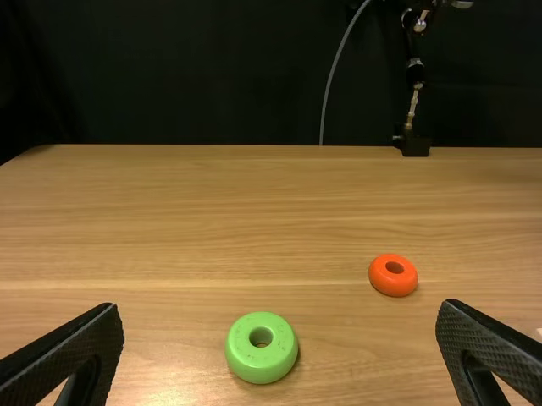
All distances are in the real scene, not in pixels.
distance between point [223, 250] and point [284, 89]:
16.6 inches
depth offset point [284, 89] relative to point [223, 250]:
12.2 inches
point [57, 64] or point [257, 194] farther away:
point [57, 64]
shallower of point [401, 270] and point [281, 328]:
point [281, 328]
